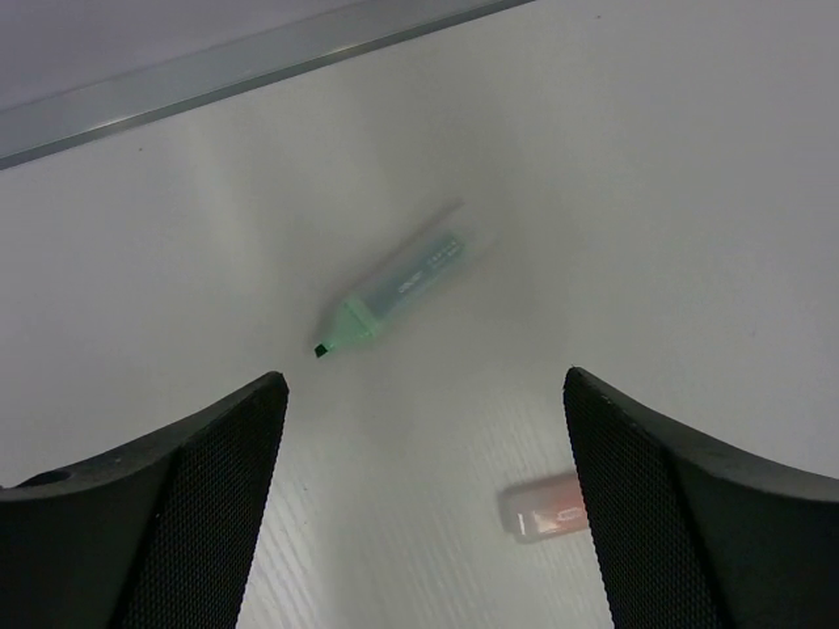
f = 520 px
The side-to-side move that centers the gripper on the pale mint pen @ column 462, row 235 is 1.9 cm to the right.
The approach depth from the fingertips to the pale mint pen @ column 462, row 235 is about 11.2 cm.
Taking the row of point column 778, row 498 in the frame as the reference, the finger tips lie above it.
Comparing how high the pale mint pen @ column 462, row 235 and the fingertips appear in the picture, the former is higher.
